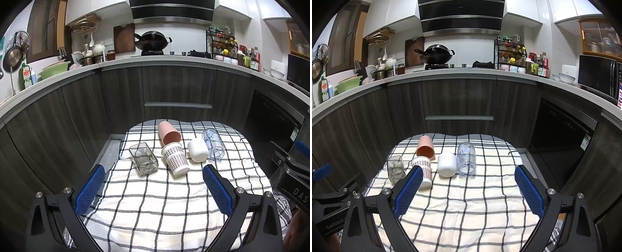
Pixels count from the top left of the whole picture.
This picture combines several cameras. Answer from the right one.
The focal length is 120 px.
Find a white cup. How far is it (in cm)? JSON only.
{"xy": [447, 164], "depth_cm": 36.4}
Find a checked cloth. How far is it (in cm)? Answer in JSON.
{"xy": [476, 203], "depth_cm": 29.9}
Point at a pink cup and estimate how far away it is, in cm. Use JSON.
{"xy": [426, 148], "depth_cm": 43.4}
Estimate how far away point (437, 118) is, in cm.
98.8
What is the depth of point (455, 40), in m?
1.087
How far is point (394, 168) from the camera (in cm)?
32.8
